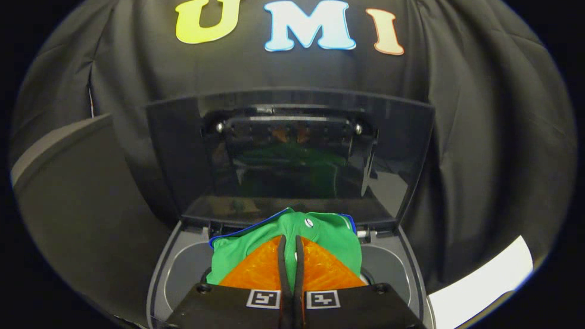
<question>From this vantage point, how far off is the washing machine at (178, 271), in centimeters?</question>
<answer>19.5 centimeters, roughly.</answer>
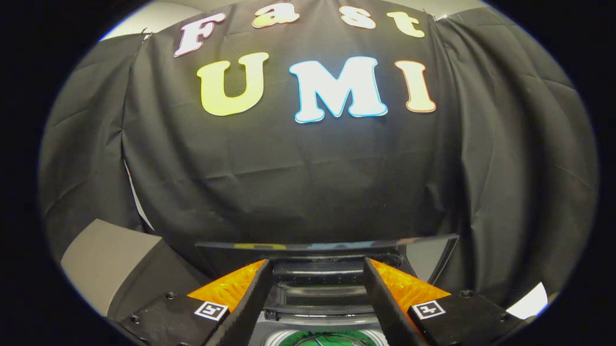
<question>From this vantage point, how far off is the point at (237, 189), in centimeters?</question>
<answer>75.8 centimeters, roughly.</answer>
